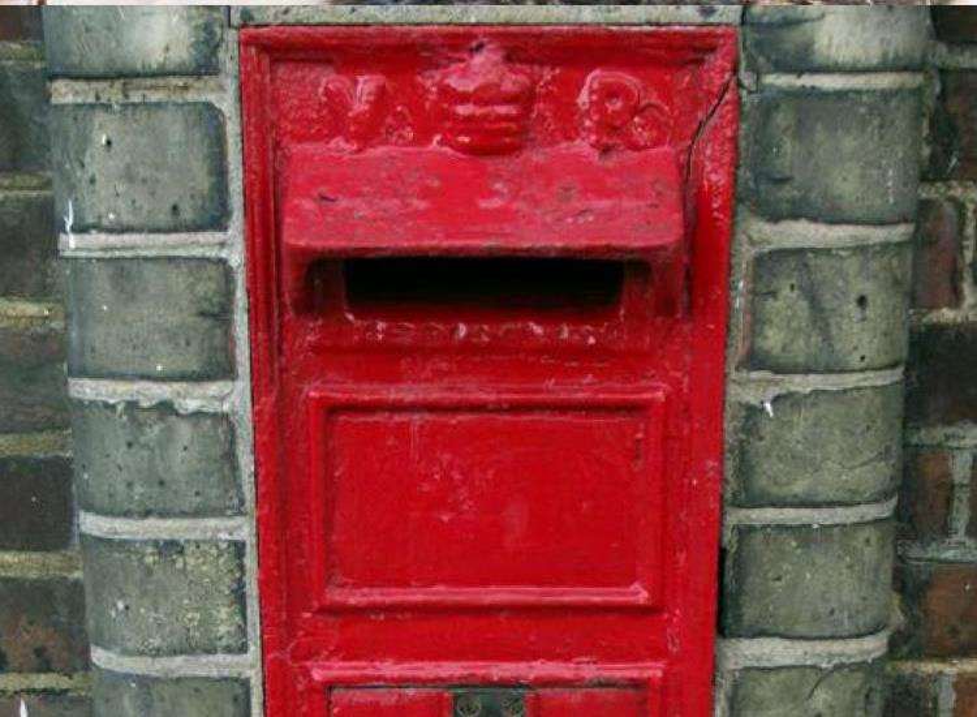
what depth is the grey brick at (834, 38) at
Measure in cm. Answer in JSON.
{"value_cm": 99}
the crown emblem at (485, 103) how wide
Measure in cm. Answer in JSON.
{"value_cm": 6}
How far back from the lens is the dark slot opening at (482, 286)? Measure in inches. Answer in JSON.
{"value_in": 41}
